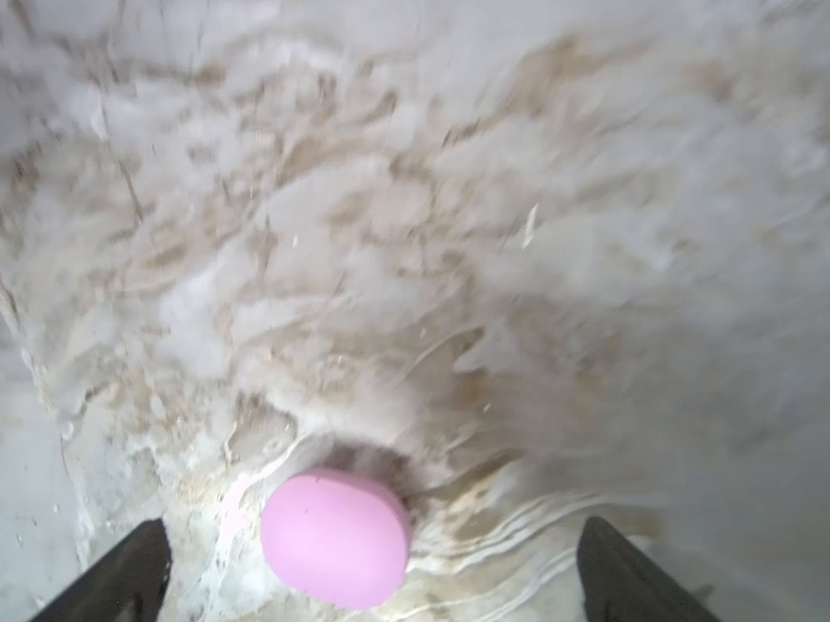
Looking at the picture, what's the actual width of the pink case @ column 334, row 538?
It measures about 6.3 centimetres.
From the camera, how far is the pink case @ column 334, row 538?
Roughly 16.6 centimetres from the viewpoint.
